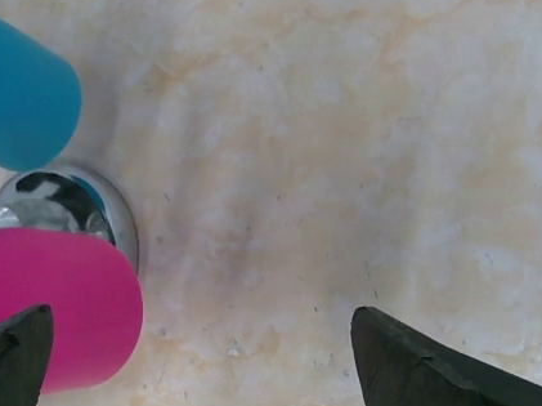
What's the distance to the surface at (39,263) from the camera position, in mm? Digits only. 195
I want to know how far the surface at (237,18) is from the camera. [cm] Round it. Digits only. 36
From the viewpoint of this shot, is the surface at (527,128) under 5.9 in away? No.
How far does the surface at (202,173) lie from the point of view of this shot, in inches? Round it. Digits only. 14
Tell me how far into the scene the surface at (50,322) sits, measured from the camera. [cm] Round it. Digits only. 14
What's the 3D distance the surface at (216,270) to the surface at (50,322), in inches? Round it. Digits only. 8
